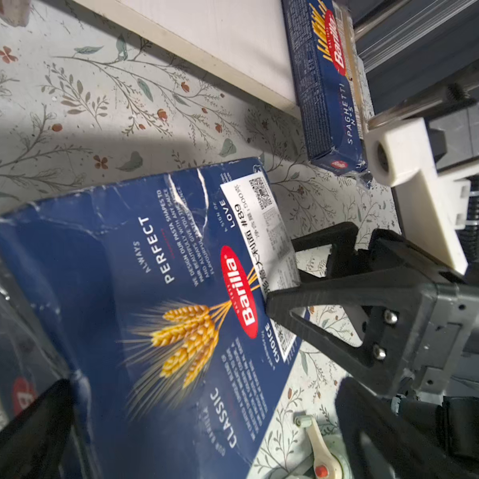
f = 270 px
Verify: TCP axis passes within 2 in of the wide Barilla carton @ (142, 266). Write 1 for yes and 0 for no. 1
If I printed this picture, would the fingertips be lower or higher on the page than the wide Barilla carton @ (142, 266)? lower
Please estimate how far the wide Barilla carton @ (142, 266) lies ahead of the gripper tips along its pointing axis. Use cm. approximately 2.9 cm
